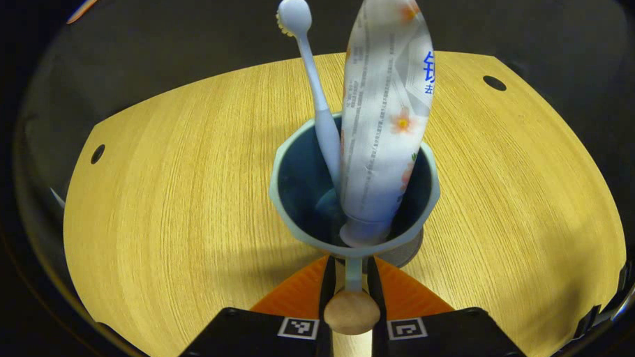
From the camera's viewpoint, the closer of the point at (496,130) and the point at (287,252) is the point at (287,252).
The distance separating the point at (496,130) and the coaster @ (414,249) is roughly 24 centimetres.
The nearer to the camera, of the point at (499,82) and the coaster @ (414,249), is the coaster @ (414,249).
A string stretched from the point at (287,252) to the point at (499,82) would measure 52 centimetres.
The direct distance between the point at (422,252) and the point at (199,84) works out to 55 centimetres.
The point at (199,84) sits 42 centimetres from the camera.
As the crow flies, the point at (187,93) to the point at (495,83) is 66 centimetres.
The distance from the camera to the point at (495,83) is 30 centimetres.
